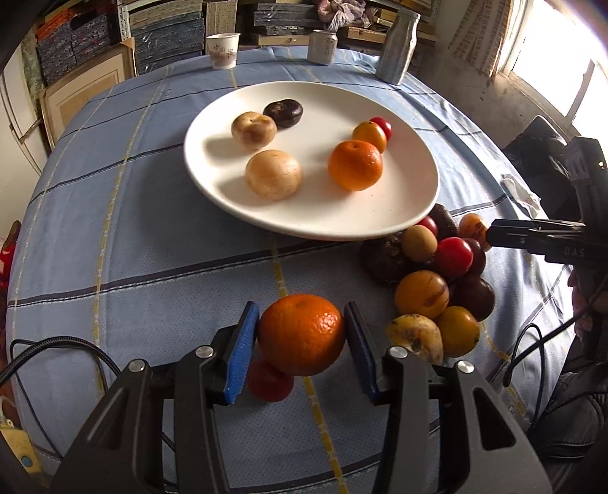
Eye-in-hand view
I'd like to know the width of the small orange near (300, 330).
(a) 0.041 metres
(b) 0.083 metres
a
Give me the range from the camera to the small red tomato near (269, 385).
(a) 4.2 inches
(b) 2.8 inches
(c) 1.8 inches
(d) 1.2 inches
a
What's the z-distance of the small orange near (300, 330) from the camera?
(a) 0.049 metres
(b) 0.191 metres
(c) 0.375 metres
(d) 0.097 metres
d
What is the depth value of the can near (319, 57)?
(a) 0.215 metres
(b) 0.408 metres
b
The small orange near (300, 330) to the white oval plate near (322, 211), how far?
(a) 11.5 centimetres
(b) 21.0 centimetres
a
